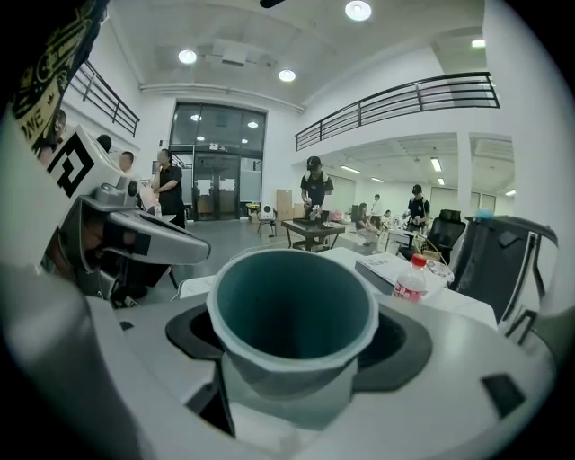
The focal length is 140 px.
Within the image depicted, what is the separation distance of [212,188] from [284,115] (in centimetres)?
425.4

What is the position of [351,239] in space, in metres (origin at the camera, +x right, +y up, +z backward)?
(1.609, -0.325, -3.453)

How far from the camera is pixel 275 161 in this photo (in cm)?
523.2

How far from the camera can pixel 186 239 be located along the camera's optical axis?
0.11m

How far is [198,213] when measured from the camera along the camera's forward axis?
15.144 feet

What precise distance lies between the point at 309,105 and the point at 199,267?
6587mm

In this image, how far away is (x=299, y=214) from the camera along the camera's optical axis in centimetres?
620.1

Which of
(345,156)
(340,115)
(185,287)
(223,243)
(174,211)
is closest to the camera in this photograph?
(185,287)

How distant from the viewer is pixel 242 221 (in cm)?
511.9

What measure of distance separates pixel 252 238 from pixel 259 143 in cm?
416.8

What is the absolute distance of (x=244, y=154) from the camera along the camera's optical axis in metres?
4.87

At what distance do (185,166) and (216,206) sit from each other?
1.90 meters

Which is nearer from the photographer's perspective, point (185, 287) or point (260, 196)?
point (185, 287)

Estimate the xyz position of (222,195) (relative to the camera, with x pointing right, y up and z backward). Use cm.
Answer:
(-270.3, 124.8, -488.9)

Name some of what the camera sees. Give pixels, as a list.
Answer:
- cup (293, 314)

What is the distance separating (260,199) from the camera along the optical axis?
5.64 metres

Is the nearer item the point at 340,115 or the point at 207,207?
the point at 340,115

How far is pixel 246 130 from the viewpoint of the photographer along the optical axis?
463.2 cm
